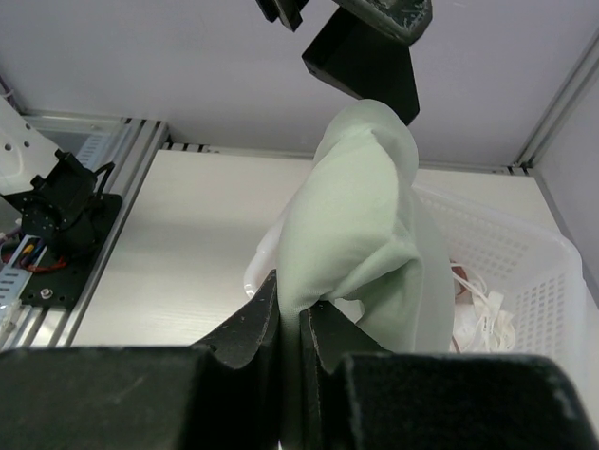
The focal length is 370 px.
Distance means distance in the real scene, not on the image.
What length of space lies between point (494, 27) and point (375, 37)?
489 mm

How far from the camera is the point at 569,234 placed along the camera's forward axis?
2.021 ft

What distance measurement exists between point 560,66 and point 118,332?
783 millimetres

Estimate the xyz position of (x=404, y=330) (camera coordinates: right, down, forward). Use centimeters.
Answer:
(3.4, 3.4, 12.0)

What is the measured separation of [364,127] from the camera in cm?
13.5

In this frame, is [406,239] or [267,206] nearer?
[406,239]

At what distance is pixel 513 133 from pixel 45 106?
0.913m

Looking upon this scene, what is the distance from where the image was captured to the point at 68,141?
2.252ft

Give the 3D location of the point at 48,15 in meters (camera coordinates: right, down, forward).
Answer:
(-0.401, -0.335, 0.594)

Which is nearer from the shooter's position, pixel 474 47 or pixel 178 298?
pixel 178 298

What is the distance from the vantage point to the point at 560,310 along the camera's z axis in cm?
41.2

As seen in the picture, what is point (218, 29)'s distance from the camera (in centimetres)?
59.6

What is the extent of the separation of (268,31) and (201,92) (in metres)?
0.171

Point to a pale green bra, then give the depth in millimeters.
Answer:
(363, 216), 106 millimeters

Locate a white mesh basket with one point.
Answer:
[529, 272]

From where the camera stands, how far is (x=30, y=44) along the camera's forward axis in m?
0.631

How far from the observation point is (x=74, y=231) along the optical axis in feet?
1.589

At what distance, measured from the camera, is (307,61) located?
0.219m

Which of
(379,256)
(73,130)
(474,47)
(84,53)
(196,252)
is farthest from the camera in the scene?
(73,130)
